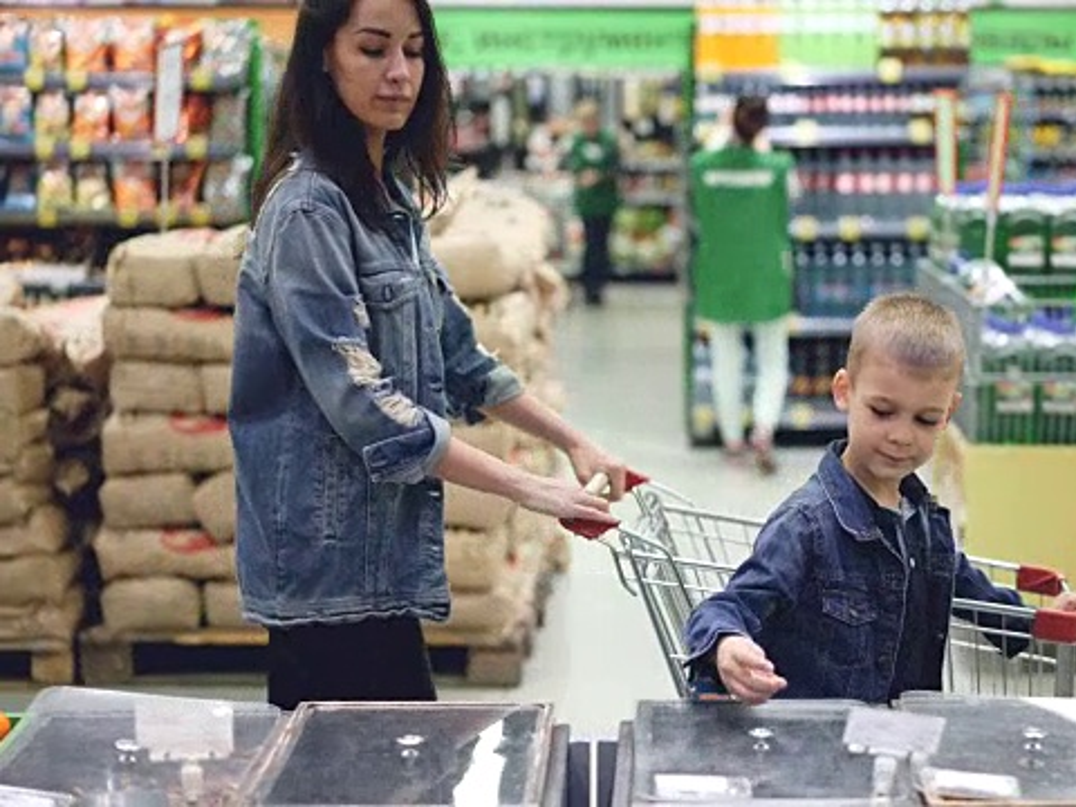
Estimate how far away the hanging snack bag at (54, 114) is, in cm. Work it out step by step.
Opposite edges: (52, 90), (52, 138)
Real size ≈ 21.4 cm
Size in pixels = 138 - 90 = 48 px
Focal length ≈ 1950 px
Distance from the camera = focal length * real size / size in pixels = 1950 * 21.4 / 48 = 869.4 cm
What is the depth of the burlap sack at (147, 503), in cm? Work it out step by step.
Opposite edges: (99, 504), (193, 498)
Real size ≈ 26.5 cm
Size in pixels = sqrt((193 - 99)^2 + (504 - 498)^2) = 94 px
Distance from the camera = focal length * real size / size in pixels = 1950 * 26.5 / 94 = 549.7 cm
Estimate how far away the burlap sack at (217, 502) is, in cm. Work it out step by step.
Opposite edges: (221, 471), (223, 543)
Real size ≈ 20.2 cm
Size in pixels = sqrt((223 - 221)^2 + (543 - 471)^2) = 72 px
Distance from the camera = focal length * real size / size in pixels = 1950 * 20.2 / 72 = 547.1 cm
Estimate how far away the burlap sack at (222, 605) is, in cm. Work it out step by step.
Opposite edges: (205, 622), (248, 622)
Real size ≈ 12.2 cm
Size in pixels = 248 - 205 = 43 px
Distance from the camera = focal length * real size / size in pixels = 1950 * 12.2 / 43 = 553.3 cm
